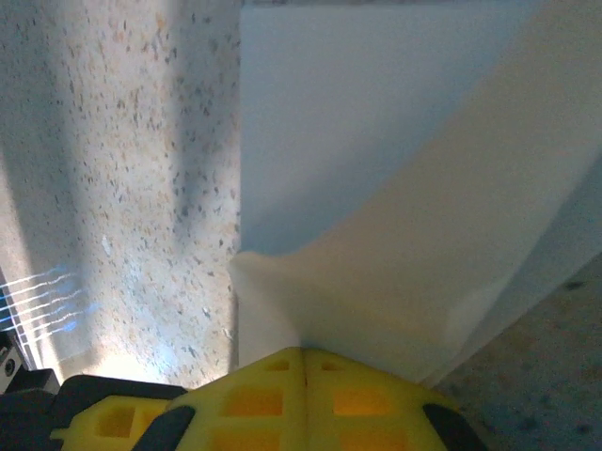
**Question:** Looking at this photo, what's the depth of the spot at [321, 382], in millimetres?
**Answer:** 71

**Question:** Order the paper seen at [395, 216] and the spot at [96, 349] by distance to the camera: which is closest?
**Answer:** paper seen at [395, 216]

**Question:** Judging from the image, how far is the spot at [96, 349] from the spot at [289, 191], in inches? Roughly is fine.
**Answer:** 9

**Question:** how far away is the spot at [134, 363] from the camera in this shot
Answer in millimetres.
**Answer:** 194

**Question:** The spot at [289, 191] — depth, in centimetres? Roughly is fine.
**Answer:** 8

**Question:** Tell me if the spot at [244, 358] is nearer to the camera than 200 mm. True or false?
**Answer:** True.

